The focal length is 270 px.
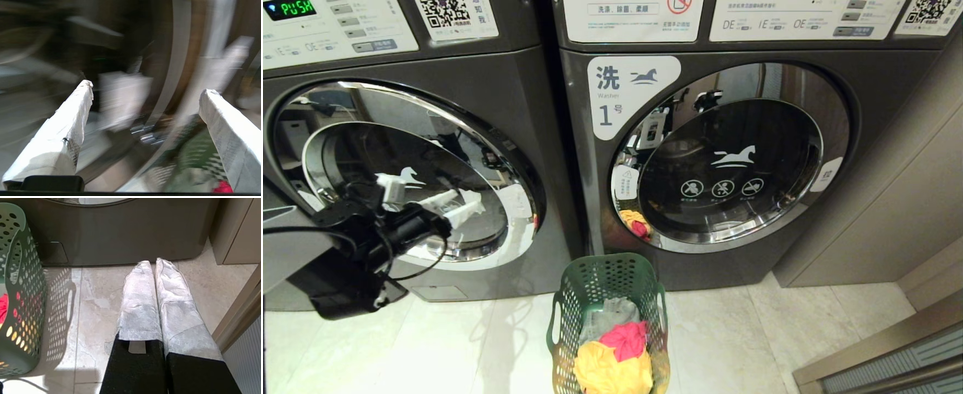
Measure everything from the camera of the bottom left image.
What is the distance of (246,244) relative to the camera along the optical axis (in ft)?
2.67

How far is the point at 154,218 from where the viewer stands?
72.8 centimetres

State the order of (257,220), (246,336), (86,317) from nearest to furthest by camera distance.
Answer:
(246,336) < (257,220) < (86,317)

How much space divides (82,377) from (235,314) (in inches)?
18.10

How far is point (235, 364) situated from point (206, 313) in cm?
23.8

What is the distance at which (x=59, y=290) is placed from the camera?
2.985ft

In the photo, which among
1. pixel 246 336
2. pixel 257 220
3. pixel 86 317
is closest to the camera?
pixel 246 336

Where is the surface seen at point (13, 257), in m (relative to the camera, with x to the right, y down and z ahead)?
(-0.261, -0.088, 0.602)

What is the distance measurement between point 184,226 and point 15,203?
460mm

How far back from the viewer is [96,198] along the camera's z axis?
643 mm

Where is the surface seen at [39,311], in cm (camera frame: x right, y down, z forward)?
(-25.6, 4.3, 77.3)

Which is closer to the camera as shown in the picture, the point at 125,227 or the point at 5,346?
the point at 5,346

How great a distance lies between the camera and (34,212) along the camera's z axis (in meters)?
0.70

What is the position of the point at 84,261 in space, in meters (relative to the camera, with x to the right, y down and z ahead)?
(-0.152, -0.116, 0.900)

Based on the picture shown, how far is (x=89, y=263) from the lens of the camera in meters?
0.91

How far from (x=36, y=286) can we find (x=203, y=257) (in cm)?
56.5

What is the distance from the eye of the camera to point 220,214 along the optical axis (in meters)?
0.83

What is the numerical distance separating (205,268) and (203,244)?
0.287 feet

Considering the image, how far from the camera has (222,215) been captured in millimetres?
809

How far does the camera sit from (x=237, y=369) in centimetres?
62.9

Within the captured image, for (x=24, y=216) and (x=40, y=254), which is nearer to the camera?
(x=24, y=216)

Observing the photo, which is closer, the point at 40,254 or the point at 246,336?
the point at 246,336

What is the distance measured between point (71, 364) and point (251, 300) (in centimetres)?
53.8
